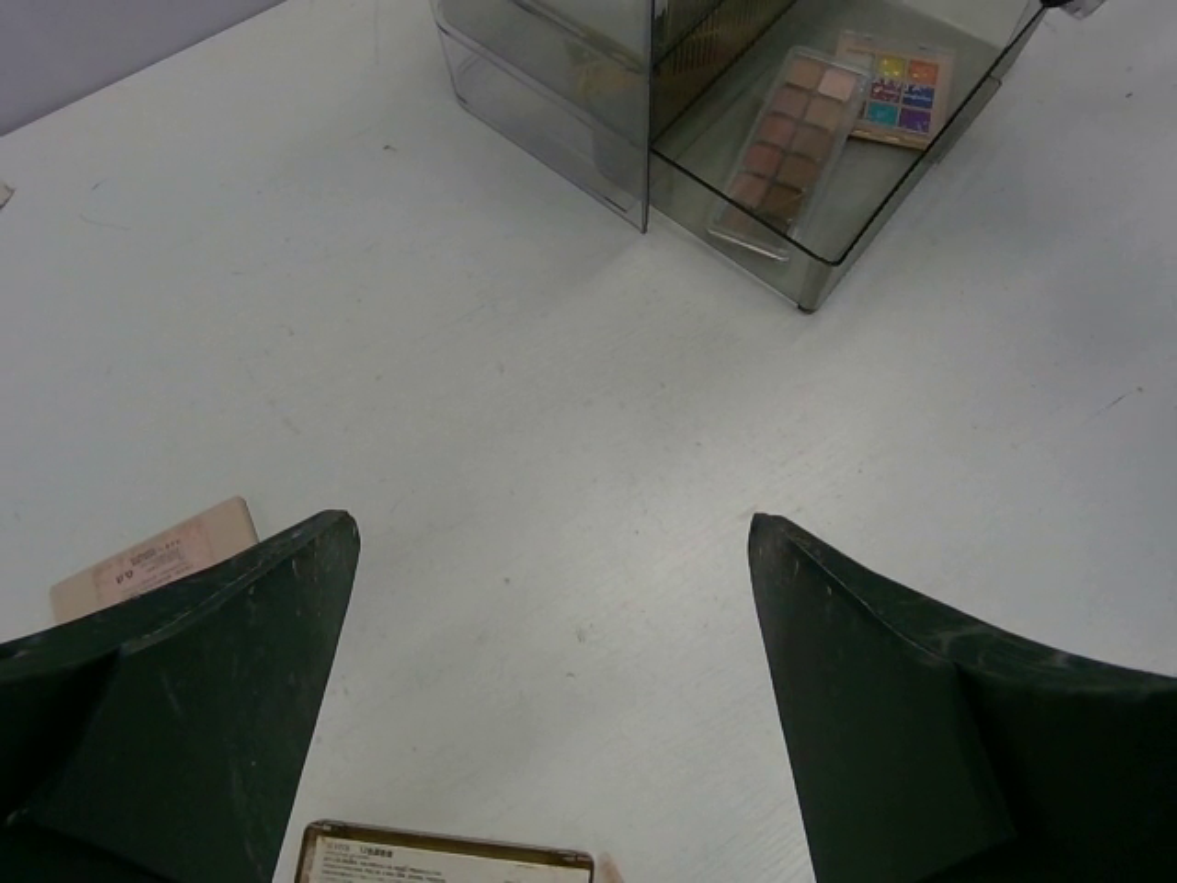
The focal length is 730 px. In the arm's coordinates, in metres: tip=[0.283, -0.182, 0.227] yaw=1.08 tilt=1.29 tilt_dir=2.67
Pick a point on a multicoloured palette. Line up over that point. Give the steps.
Multicoloured palette: at (905, 111)
Going straight down, the gripper lands at: (589, 661)
Offset right in the picture: about 0.193 m
Offset up in the picture: about 0.316 m
Picture right, in the arm's axes = (cos(yaw), sin(yaw)) = (cos(1.08), sin(1.08)) = (0.471, 0.882)
Picture up, in the arm's axes = (-sin(yaw), cos(yaw)) = (-0.882, 0.471)
Move = offset right * picture right + offset up * picture up = 0.193 * (0.471, 0.882) + 0.316 * (-0.882, 0.471) = (-0.188, 0.319) m
Goal = tip + move = (0.283, -0.182) + (-0.188, 0.319) = (0.095, 0.137) m
Length of the move = sqrt((-0.188)^2 + 0.319^2) = 0.370 m
Lined up already (within 0.02 m)? 0.370 >= 0.02, so no
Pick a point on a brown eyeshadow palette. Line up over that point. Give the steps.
Brown eyeshadow palette: at (815, 100)
Going straight down, the gripper lands at: (589, 661)
Offset right in the picture: about 0.135 m
Offset up in the picture: about 0.314 m
Picture right, in the arm's axes = (cos(yaw), sin(yaw)) = (cos(1.08), sin(1.08)) = (0.471, 0.882)
Picture up, in the arm's axes = (-sin(yaw), cos(yaw)) = (-0.882, 0.471)
Move = offset right * picture right + offset up * picture up = 0.135 * (0.471, 0.882) + 0.314 * (-0.882, 0.471) = (-0.213, 0.267) m
Goal = tip + move = (0.283, -0.182) + (-0.213, 0.267) = (0.070, 0.085) m
Length of the move = sqrt((-0.213)^2 + 0.267^2) = 0.342 m
Lined up already (within 0.02 m)? 0.342 >= 0.02, so no
